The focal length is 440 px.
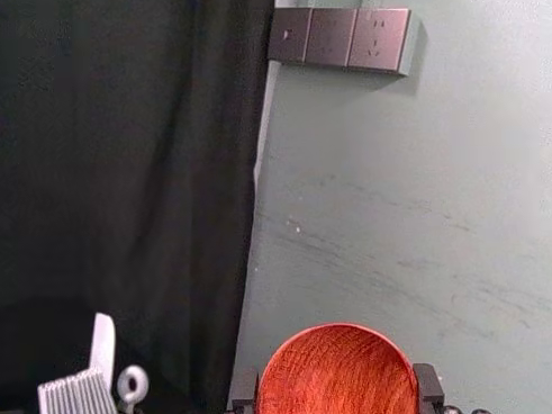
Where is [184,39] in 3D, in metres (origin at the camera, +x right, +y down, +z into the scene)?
(-0.152, -0.282, 0.764)

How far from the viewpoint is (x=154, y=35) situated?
0.733 m

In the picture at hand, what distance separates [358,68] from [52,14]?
0.450m

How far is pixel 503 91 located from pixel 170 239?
2.021ft

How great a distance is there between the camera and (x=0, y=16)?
62.0 cm

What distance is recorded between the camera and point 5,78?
643 mm

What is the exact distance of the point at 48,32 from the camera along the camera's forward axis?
0.654 m

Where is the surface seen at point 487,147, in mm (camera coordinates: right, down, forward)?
(292, -82, 595)

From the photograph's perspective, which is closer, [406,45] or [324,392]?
[324,392]

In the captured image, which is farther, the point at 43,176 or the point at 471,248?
the point at 43,176

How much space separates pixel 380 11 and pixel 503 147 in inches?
10.61

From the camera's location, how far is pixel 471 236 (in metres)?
0.615

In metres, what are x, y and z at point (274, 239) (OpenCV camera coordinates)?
(-0.001, 0.063, 0.865)

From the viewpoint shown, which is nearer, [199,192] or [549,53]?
[549,53]

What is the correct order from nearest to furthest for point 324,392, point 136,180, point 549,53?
1. point 324,392
2. point 549,53
3. point 136,180

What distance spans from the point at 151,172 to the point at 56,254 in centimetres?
20.7

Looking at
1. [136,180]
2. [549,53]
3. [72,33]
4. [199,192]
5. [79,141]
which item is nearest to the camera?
[549,53]

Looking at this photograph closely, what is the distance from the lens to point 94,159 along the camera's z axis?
2.450 feet

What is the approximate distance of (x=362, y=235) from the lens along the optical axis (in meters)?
0.734

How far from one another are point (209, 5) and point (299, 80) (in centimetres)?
19.6

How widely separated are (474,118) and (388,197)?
6.90 inches

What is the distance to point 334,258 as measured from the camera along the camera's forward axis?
77.5 cm

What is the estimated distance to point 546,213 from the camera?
0.550 metres
